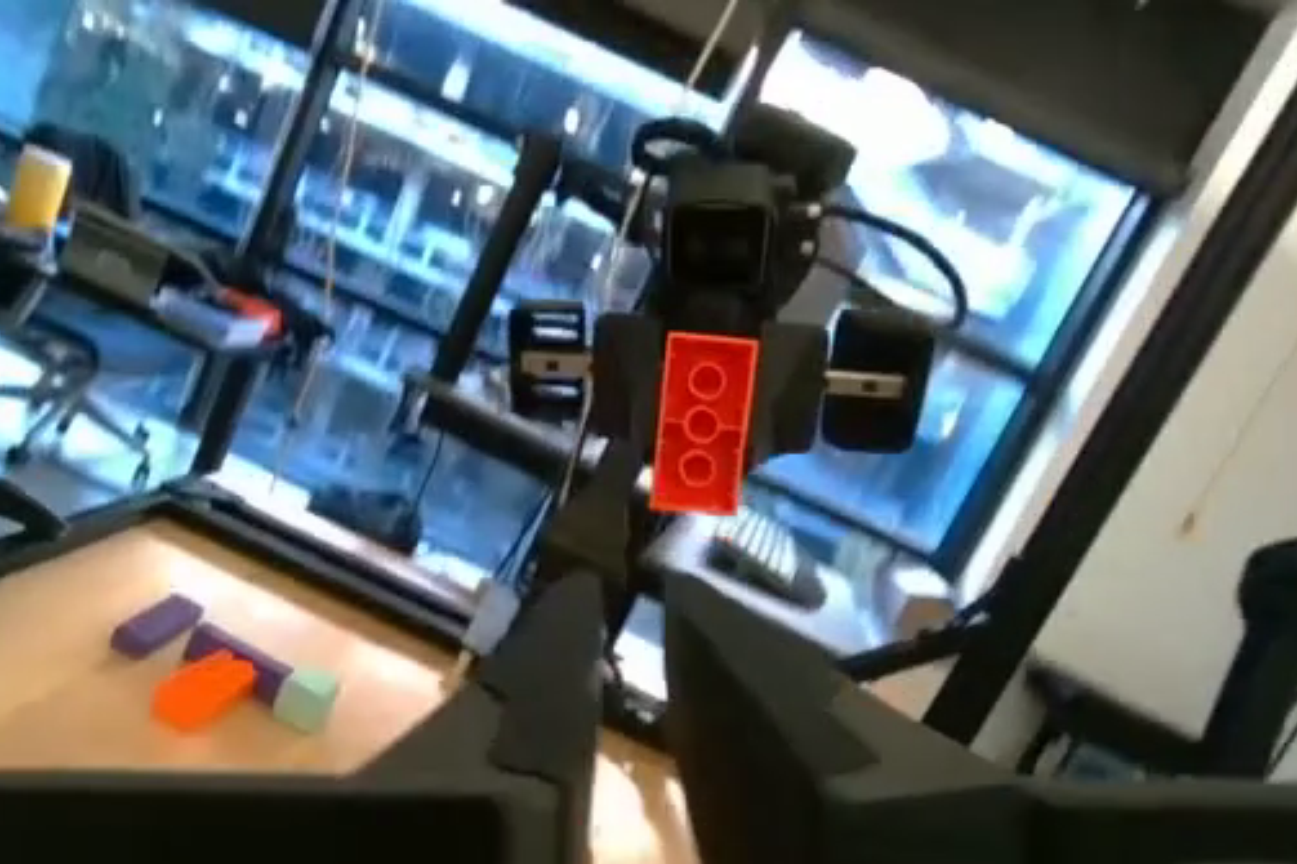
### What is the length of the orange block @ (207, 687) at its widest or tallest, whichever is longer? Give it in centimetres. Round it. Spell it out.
seven centimetres

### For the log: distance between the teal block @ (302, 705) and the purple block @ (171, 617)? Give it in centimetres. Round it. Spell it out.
twelve centimetres

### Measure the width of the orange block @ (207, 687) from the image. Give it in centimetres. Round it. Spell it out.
four centimetres

